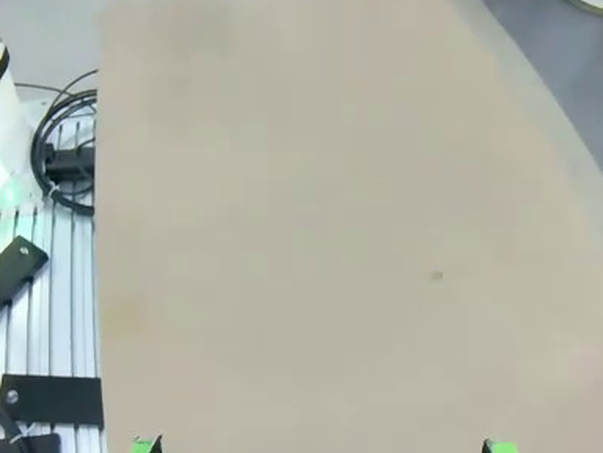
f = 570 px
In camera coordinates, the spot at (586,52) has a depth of 89.0 inches.
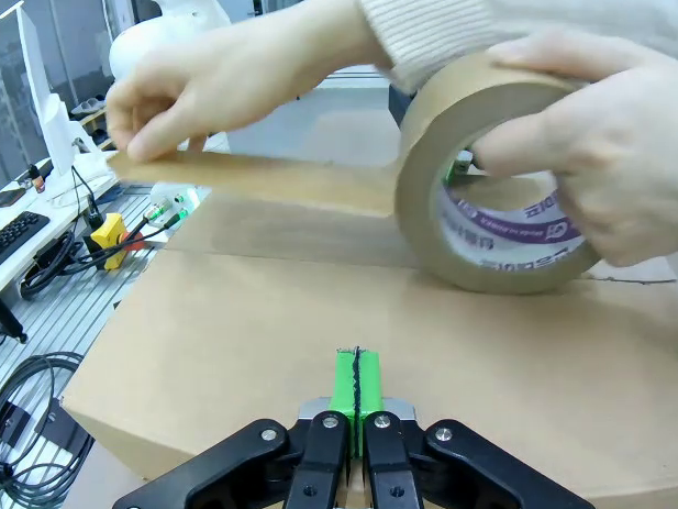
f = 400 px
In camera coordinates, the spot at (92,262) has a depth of 25.6 inches.
